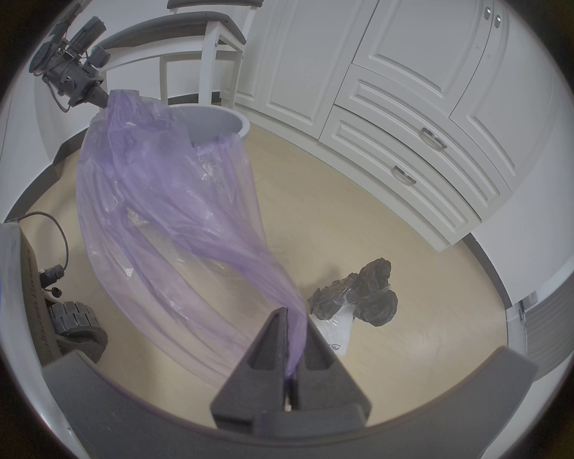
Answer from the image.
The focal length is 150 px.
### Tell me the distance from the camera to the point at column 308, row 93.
537 mm

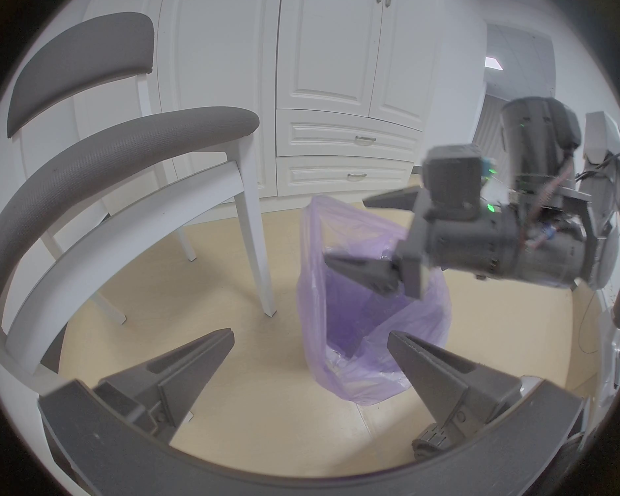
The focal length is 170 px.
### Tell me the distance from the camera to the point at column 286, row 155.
629 mm

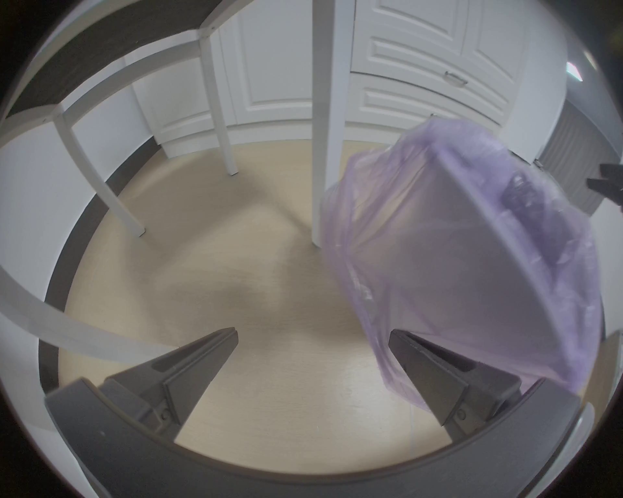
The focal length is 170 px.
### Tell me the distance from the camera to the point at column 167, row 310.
246 mm

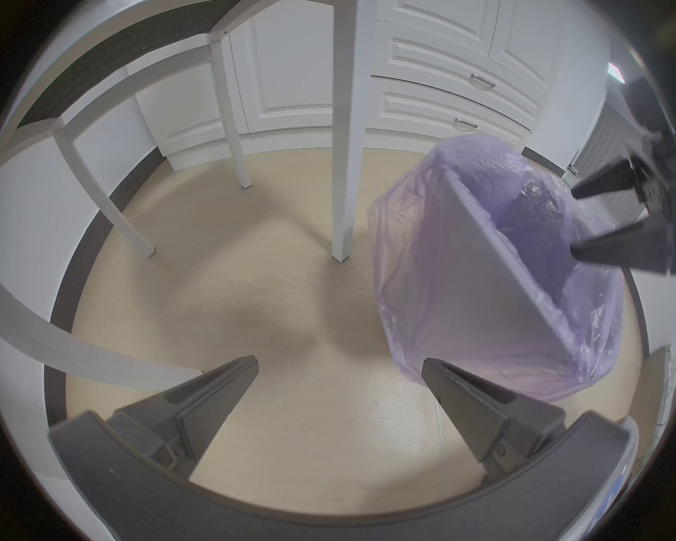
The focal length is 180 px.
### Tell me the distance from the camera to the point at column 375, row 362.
255 mm

